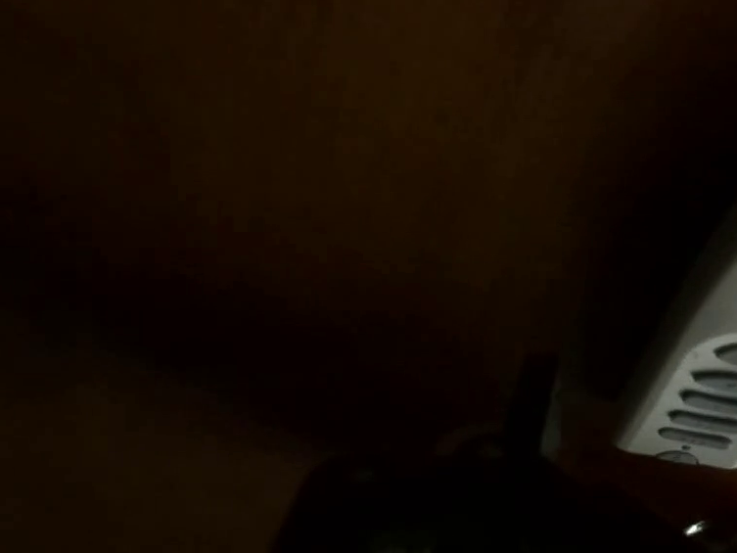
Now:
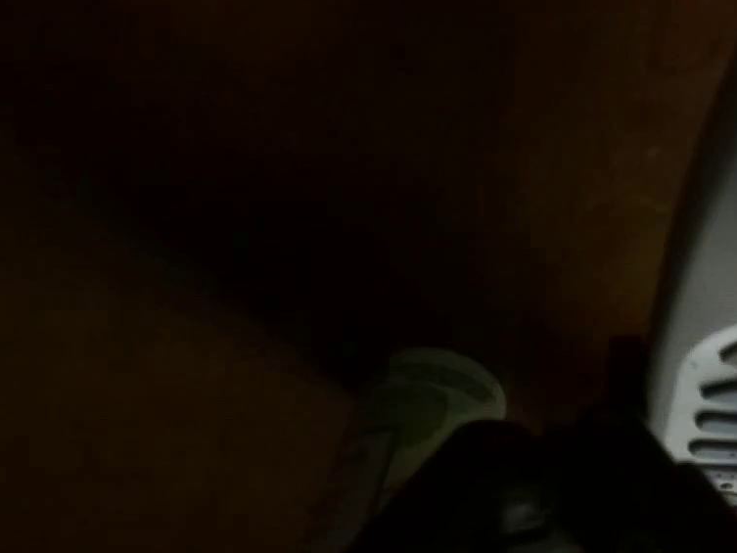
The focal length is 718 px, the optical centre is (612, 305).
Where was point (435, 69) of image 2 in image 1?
[455, 255]
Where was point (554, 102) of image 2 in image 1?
[564, 266]
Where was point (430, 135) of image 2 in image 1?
[459, 302]
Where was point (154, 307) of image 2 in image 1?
[247, 448]
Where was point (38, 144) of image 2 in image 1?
[135, 343]
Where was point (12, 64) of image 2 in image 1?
[105, 290]
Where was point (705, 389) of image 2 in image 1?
moved
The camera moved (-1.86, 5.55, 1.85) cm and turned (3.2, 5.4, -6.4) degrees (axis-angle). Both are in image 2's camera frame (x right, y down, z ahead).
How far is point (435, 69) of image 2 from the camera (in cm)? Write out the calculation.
Same point in image 1: (455, 255)
Lens distortion: small
Corrected for the turn = (455, 255) rotated by (-3.2, -5.4, 6.4) degrees = (388, 273)
Parallax in y = 273 − 69 = 204 px
Pixels from centre = 273 − 305 = -32 px
Depth = (focal length × move down − pixels from centre × move ahead) ÷ parallax = (718 × 5.55 − (-32) × 1.85) ÷ 204 = (3984.9 − (-59.2)) ÷ 204 = 4044.1 ÷ 204 = 19.8 cm
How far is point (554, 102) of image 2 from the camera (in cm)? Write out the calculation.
Same point in image 1: (564, 266)
Lens distortion: small
Corrected for the turn = (564, 266) rotated by (-3.2, -5.4, 6.4) degrees = (498, 297)
Parallax in y = 297 − 102 = 195 px
Pixels from centre = 297 − 305 = -8 px
Depth = (focal length × move down − pixels from centre × move ahead) ÷ parallax = (718 × 5.55 − (-8) × 1.85) ÷ 195 = (3984.9 − (-14.8)) ÷ 195 = 3999.7 ÷ 195 = 20.5 cm
